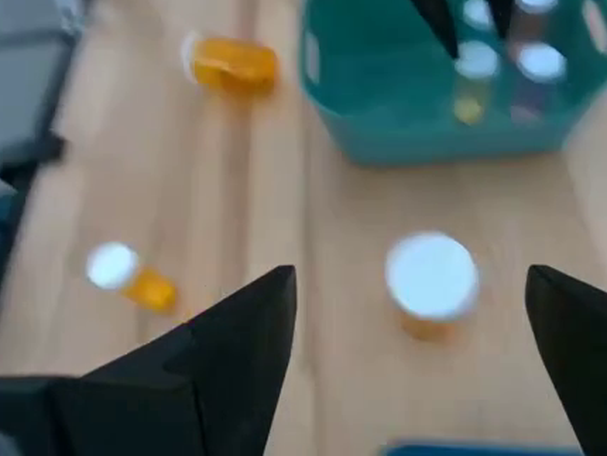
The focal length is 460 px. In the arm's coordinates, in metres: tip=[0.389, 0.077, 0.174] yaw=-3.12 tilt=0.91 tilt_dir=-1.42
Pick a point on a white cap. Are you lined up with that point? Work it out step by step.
White cap: pixel (431, 270)
Where the gripper would land, going straight down: (432, 396)
Error right in the image ≈ 0.004 m
Error up in the image ≈ 0.051 m
Image right, in the arm's axes = (cos(yaw), sin(yaw)) = (cos(-3.12), sin(-3.12)) = (-1.000, -0.022)
Image up, in the arm's axes = (-sin(yaw), cos(yaw)) = (0.022, -1.000)
Move = error right * image right + error up * image up = 0.004 * (-1.000, -0.022) + 0.051 * (0.022, -1.000) = (-0.003, -0.051) m
Goal = tip + move = (0.389, 0.077) + (-0.003, -0.051) = (0.386, 0.026) m
Length of the move = sqrt((-0.003)^2 + (-0.051)^2) = 0.051 m
Lined up (within 0.02 m)? 0.051 >= 0.02, so no
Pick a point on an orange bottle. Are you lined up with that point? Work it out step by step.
Orange bottle: pixel (230, 65)
Where the gripper would land, going straight down: (432, 396)
Error right in the image ≈ -0.147 m
Error up in the image ≈ 0.249 m
Image right, in the arm's axes = (cos(yaw), sin(yaw)) = (cos(-3.12), sin(-3.12)) = (-1.000, -0.022)
Image up, in the arm's axes = (-sin(yaw), cos(yaw)) = (0.022, -1.000)
Move = error right * image right + error up * image up = -0.147 * (-1.000, -0.022) + 0.249 * (0.022, -1.000) = (0.152, -0.246) m
Goal = tip + move = (0.389, 0.077) + (0.152, -0.246) = (0.541, -0.169) m
Length of the move = sqrt(0.152^2 + (-0.246)^2) = 0.289 m
Lined up (within 0.02 m)? 0.289 >= 0.02, so no
